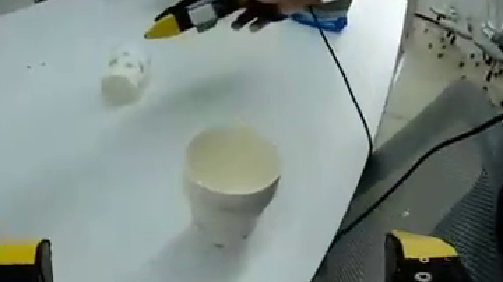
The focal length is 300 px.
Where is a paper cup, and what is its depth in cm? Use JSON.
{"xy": [232, 166], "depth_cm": 21.1}
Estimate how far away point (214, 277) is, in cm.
23.1
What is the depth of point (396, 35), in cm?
85.1
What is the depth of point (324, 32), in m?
0.781
